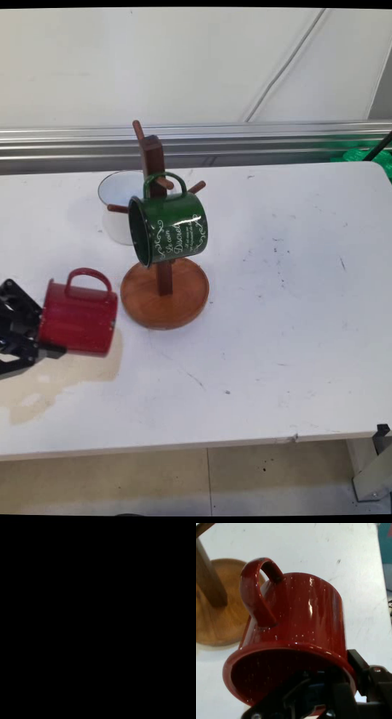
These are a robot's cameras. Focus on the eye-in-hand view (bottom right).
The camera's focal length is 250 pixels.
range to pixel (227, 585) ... 39 cm.
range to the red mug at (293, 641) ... 13 cm.
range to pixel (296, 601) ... 16 cm.
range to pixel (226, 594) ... 38 cm.
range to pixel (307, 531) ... 44 cm.
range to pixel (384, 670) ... 13 cm.
